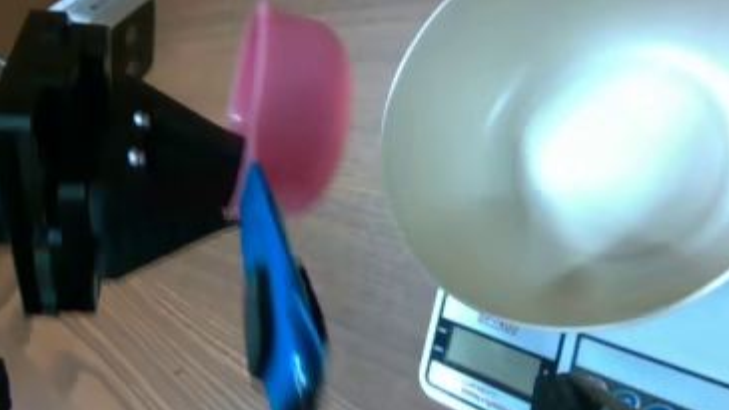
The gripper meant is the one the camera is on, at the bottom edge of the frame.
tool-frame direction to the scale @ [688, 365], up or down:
down
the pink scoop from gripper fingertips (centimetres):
14
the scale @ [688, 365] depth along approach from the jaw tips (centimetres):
14
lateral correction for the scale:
right
